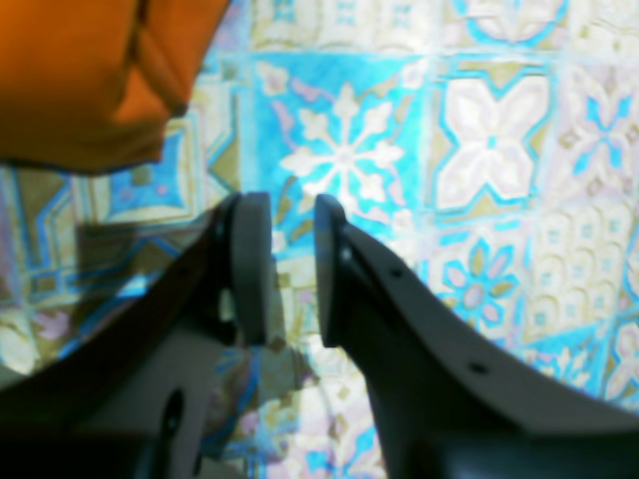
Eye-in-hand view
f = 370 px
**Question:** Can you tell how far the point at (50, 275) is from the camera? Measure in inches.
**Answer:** About 5.1 inches.

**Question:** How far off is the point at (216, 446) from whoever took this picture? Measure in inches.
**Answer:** About 6.8 inches.

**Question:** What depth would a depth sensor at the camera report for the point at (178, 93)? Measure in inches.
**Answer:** About 5.1 inches.

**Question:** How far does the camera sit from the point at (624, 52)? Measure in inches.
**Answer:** About 9.1 inches.

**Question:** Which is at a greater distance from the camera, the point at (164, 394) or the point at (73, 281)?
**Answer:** The point at (73, 281).

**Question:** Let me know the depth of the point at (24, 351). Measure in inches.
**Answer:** About 5.1 inches.

